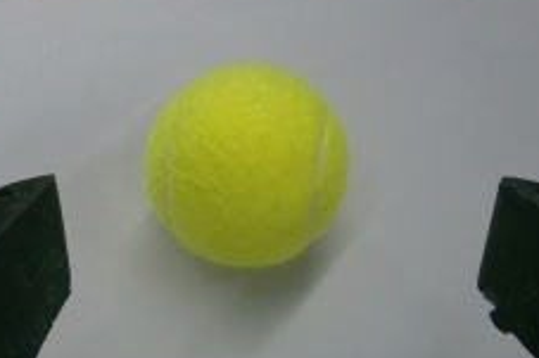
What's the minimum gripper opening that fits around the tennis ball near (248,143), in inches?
About 2.4 in.
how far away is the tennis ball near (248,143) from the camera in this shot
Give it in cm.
I'd estimate 14.3 cm.
